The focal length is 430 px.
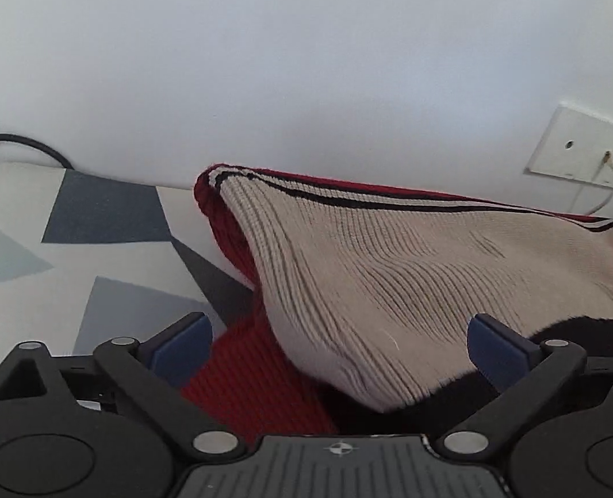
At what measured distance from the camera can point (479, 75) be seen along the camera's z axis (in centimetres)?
33.4

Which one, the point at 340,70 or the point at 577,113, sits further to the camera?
the point at 577,113

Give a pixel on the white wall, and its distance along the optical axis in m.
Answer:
(337, 7), 0.280 m

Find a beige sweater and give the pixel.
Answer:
[395,288]

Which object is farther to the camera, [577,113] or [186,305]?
[577,113]

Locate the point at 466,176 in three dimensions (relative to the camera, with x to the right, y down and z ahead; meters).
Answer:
(0.163, -0.072, 0.411)

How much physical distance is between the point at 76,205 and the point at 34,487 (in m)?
0.31

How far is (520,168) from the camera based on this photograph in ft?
1.36

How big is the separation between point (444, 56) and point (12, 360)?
0.35 metres

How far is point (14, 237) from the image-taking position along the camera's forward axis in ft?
0.90

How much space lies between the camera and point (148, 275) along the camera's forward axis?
0.948ft

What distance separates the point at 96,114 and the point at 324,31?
0.19 metres

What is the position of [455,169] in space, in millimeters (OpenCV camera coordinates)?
(148, -77, 403)

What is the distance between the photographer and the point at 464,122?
1.204 feet

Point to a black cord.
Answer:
(6,138)

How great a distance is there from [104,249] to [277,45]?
0.20 meters

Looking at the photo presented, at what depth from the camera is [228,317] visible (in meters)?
0.28

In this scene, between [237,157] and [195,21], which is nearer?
[195,21]

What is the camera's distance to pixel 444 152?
38.6 cm

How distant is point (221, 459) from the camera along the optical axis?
0.196 feet
